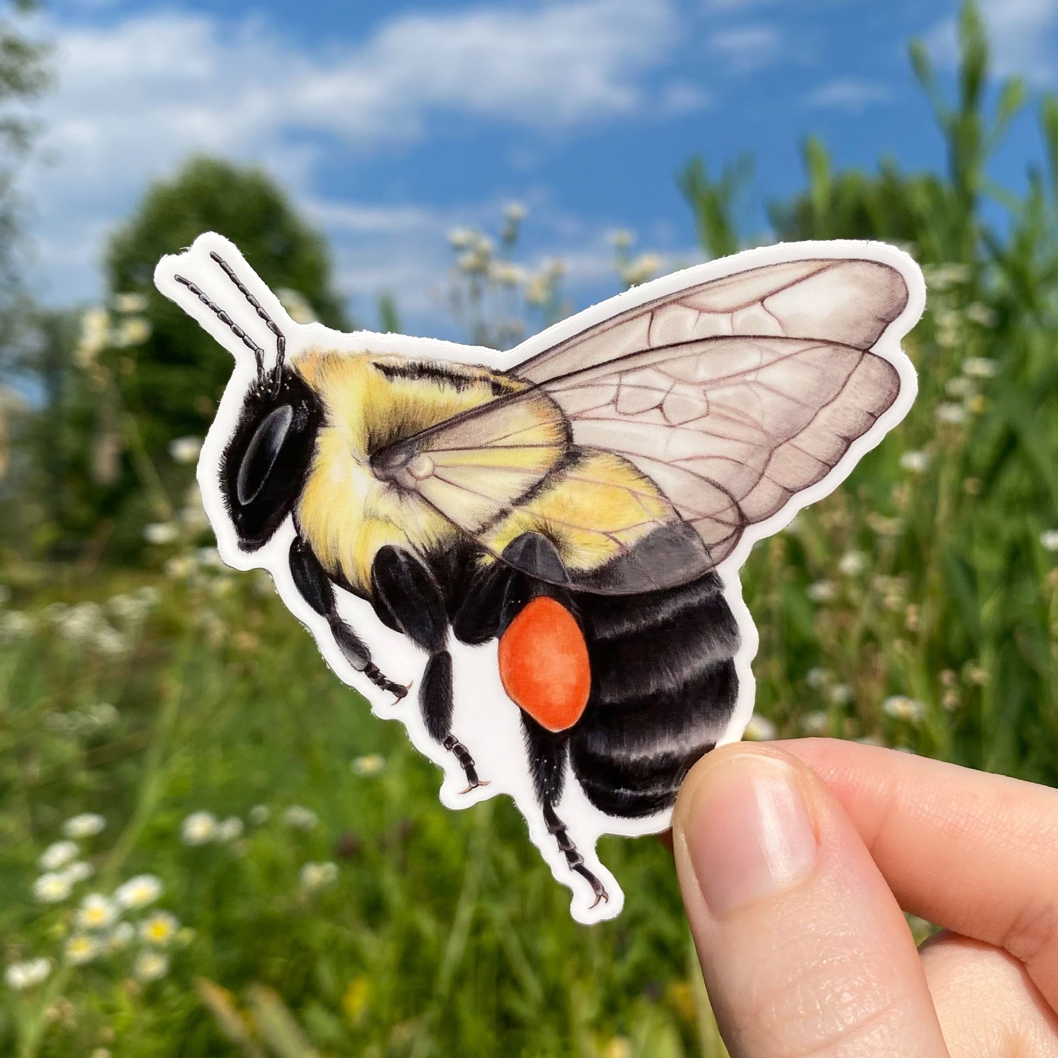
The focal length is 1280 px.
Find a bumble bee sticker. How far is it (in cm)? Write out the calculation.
Location: (551, 513)
Edges: (229, 561), (901, 418)
Apparent span = √((901 − 229)² + (561 − 418)²) = 687 px
Physical span ≈ 6.8 cm
Distance from the camera = focal length × physical span ÷ apparent span = 1280 × 6.8 ÷ 687 = 12.7 cm
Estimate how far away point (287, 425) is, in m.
0.124
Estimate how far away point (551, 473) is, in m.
0.126
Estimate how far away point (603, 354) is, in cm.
12.5
